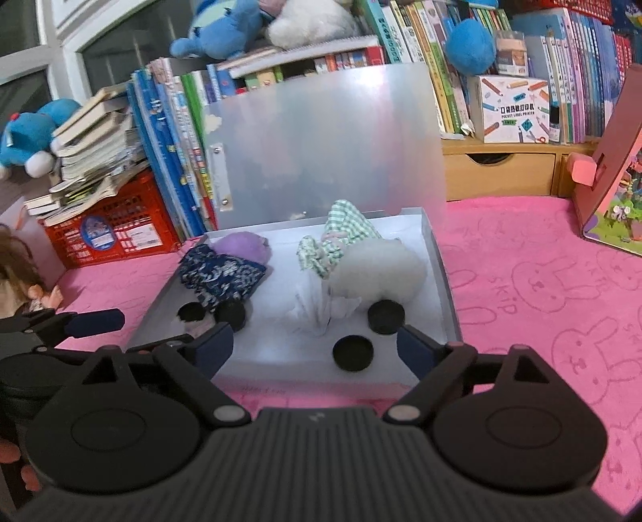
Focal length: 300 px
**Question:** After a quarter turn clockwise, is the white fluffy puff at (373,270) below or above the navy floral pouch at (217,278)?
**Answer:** Below

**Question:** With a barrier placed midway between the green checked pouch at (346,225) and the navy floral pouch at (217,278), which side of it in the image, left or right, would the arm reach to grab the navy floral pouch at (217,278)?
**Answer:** Left

